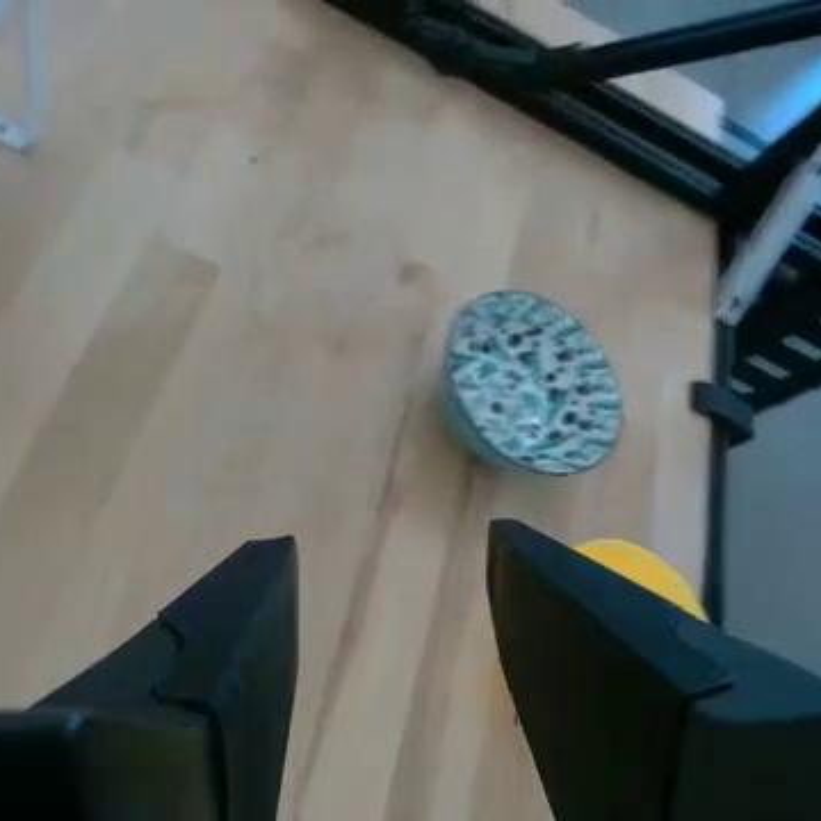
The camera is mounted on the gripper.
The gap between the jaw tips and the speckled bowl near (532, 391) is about 0.399m.
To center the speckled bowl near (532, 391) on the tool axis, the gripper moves 0.129m right and 0.093m down.
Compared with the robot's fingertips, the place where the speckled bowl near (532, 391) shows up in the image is higher.
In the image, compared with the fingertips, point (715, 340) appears higher.
